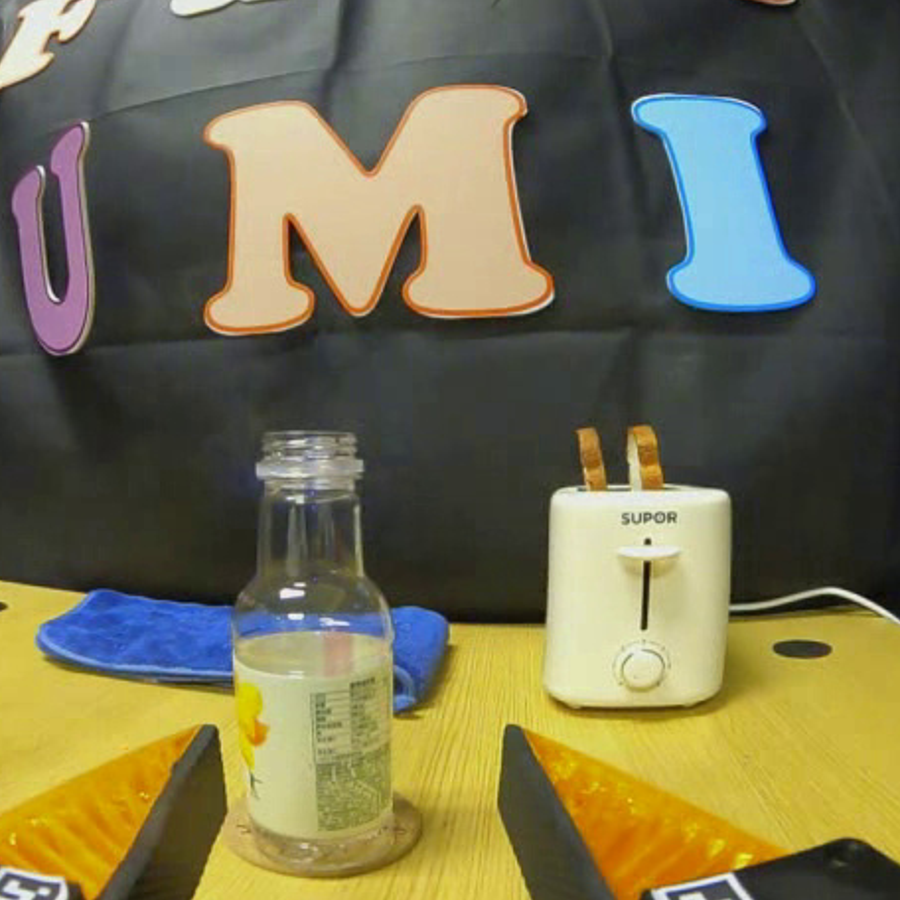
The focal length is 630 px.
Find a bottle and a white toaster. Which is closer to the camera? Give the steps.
Bottle: pixel (312, 707), depth ≈ 18.8 cm
White toaster: pixel (638, 599), depth ≈ 34.5 cm
Comparison: 18.8 < 34.5
Closer to the camera: bottle
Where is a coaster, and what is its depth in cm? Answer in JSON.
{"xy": [326, 851], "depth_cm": 19.6}
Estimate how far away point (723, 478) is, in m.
0.53
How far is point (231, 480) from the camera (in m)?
0.67
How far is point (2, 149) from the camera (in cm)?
76.3
